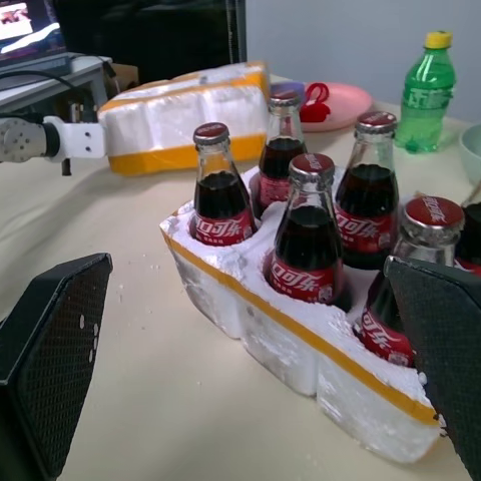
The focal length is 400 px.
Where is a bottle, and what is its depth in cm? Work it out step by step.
Location: (367, 200)
Edges: (338, 190), (397, 190)
Span in pixels = 397 - 338 = 59 px
Actual span ≈ 4.1 cm
Distance from the camera = focal length · actual span / span in pixels = 400 · 4.1 / 59 = 27.8 cm
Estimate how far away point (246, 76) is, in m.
0.551
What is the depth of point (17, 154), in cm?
49.0
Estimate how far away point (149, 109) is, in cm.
56.6
